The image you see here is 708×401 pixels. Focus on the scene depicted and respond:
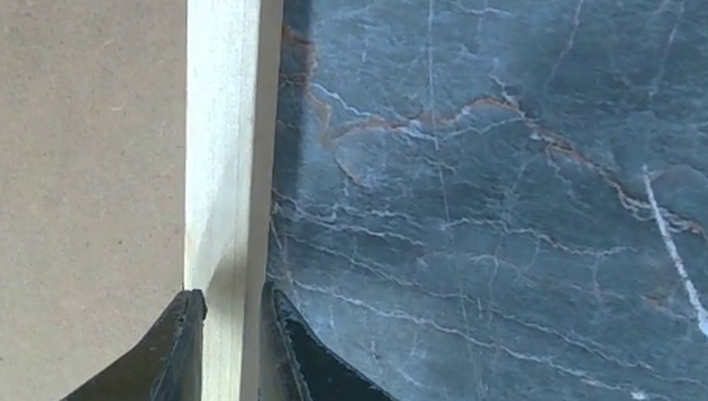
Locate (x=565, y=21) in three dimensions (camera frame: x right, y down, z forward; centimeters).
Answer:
(3.8, -3.3, 13.4)

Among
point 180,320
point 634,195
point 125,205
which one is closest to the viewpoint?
point 180,320

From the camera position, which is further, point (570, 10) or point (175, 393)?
point (570, 10)

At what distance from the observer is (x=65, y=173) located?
0.535 feet

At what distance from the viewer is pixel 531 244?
15.0cm

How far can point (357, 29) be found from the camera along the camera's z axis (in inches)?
5.57

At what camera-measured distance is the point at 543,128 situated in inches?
5.57

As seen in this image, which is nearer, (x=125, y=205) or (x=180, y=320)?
(x=180, y=320)

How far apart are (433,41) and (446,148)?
0.022 m

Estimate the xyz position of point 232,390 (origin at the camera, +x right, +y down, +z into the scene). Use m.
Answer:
(-0.032, 0.049, 0.172)

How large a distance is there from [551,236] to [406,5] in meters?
0.056

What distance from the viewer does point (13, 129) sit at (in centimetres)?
16.2

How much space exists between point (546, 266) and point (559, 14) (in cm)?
5.1

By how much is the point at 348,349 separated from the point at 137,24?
0.091 meters

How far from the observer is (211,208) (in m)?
0.157

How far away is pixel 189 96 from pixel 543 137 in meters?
0.074

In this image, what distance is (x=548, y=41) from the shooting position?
5.36 inches

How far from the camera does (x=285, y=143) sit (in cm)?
15.3

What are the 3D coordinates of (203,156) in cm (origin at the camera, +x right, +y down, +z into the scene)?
(-3.5, -1.0, 15.3)

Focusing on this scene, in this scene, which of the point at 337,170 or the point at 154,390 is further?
the point at 337,170

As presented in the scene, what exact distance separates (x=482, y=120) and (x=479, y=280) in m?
0.036

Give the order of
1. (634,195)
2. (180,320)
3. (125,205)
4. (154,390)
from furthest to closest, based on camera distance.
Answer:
(125,205) → (634,195) → (180,320) → (154,390)

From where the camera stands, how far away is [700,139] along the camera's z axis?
0.449 ft
